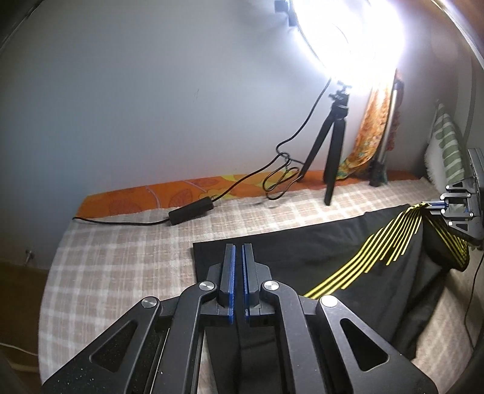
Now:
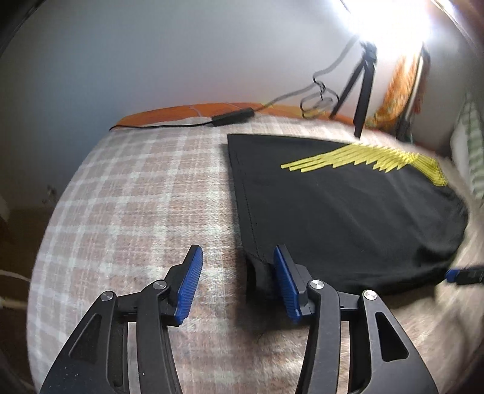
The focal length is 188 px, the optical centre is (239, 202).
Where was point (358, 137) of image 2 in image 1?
[328, 205]
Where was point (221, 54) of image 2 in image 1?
[174, 129]
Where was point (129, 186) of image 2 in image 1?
[101, 306]
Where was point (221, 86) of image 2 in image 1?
[178, 164]
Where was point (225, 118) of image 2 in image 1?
[183, 212]
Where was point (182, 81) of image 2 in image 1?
[137, 161]
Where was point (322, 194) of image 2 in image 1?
hidden
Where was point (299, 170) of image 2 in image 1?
hidden
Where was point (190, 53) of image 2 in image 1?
[141, 130]
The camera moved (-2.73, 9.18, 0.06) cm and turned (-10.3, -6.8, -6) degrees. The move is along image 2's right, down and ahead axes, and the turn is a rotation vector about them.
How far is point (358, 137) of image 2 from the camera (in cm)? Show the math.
In image 1: (328, 205)
Lens distortion: too large to triangulate
Estimated depth ≈ 29.0 cm
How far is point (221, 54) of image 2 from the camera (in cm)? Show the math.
In image 1: (174, 129)
Lens distortion: too large to triangulate
Estimated depth ≈ 26.7 cm
